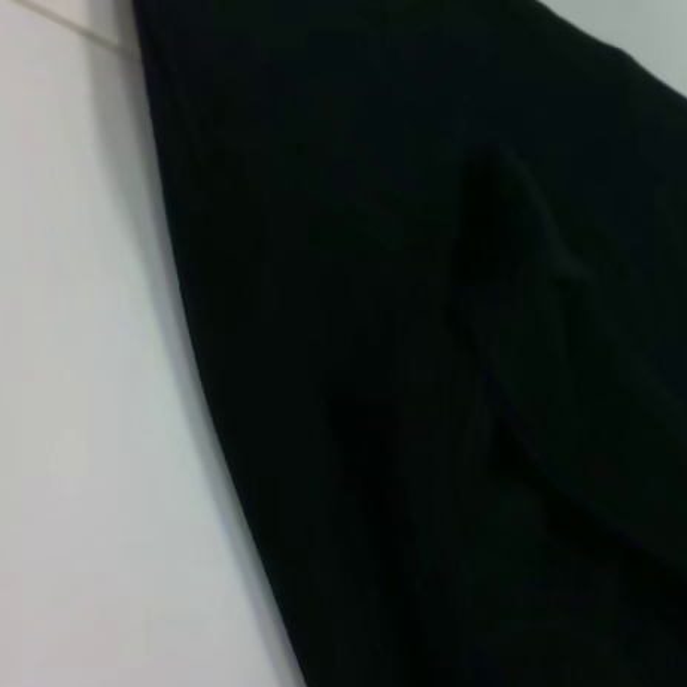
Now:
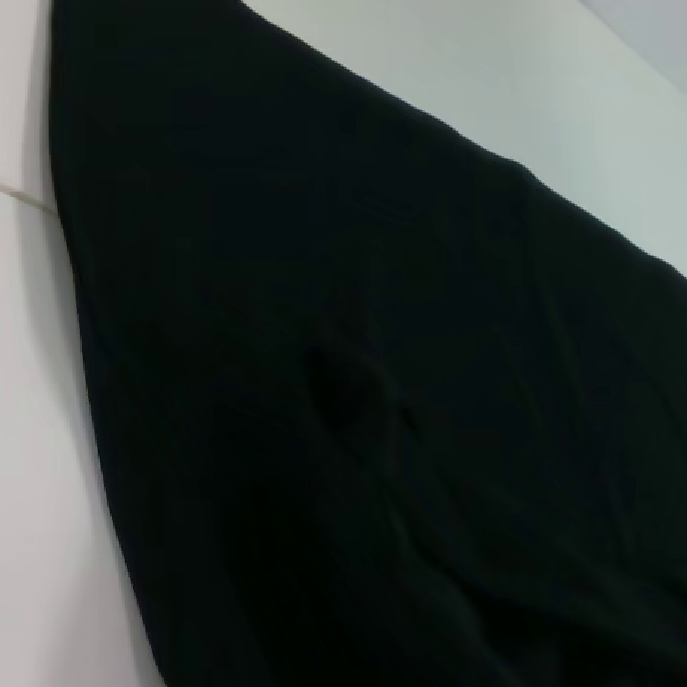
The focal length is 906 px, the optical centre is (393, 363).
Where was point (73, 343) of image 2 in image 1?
[149, 184]
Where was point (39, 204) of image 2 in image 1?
[114, 46]
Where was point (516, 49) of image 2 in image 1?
out of view
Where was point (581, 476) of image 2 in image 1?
out of view
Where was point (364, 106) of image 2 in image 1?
out of view
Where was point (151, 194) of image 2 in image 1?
[228, 44]
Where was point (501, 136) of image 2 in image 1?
[601, 23]
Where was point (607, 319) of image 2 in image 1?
out of view
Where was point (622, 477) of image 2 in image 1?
out of view
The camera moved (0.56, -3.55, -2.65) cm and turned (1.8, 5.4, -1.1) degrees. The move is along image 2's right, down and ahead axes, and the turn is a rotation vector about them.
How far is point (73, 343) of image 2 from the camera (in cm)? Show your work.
In image 1: (149, 184)
Lens distortion: small
With the camera's turn undone = (149, 184) rotated by (-1.8, -5.4, 1.1) degrees = (60, 203)
Parallax in y = 203 − 343 = -140 px
Pixels from centre = 203 − 363 = -160 px
Depth = (focal length × move down − pixels from centre × move ahead) / parallax = (906 × (-3.55) − (-160) × (-2.65)) / (-140) = (-3216.3 − 424) / (-140) = -3640.3 / (-140) = 26.0 cm
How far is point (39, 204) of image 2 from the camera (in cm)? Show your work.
In image 1: (114, 46)
Lens distortion: small
With the camera's turn undone = (114, 46) rotated by (-1.8, -5.4, 1.1) degrees = (27, 61)
Parallax in y = 61 − 204 = -143 px
Pixels from centre = 61 − 363 = -302 px
Depth = (focal length × move down − pixels from centre × move ahead) / parallax = (906 × (-3.55) − (-302) × (-2.65)) / (-143) = (-3216.3 − 800.3) / (-143) = -4016.6 / (-143) = 28.1 cm
